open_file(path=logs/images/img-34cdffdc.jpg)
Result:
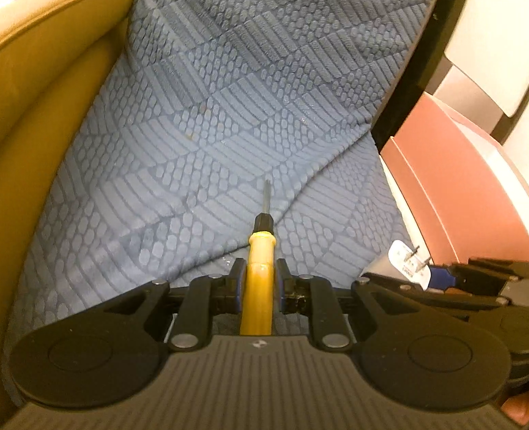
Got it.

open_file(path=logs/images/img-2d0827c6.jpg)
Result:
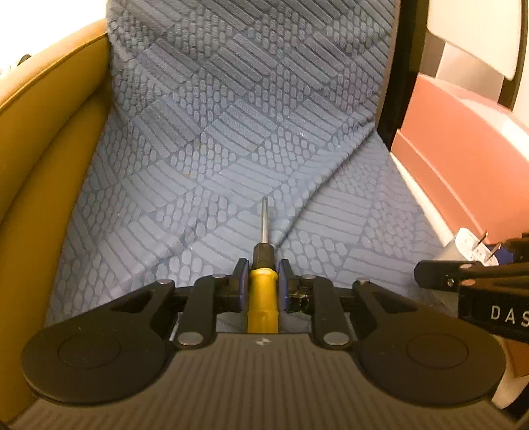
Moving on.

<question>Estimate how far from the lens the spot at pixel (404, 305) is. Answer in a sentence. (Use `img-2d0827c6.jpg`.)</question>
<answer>The depth is 7.6 centimetres.</answer>
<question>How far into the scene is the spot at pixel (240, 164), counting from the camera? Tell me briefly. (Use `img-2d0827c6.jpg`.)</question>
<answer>Estimated at 27.6 centimetres.</answer>
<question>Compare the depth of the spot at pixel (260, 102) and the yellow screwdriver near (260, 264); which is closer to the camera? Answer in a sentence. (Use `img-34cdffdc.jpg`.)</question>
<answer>I'd say the yellow screwdriver near (260, 264).</answer>
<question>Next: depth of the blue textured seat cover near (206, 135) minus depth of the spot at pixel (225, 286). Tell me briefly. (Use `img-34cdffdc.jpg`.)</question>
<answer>About 16.5 centimetres further away.</answer>
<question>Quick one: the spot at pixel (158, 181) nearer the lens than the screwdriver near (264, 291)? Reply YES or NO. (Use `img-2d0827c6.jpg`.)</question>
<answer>NO</answer>
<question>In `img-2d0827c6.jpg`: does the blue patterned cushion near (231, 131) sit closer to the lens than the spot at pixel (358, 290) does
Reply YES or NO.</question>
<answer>NO</answer>
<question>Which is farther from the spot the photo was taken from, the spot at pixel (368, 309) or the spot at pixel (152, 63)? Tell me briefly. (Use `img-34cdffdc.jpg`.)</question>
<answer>The spot at pixel (152, 63), by depth.</answer>
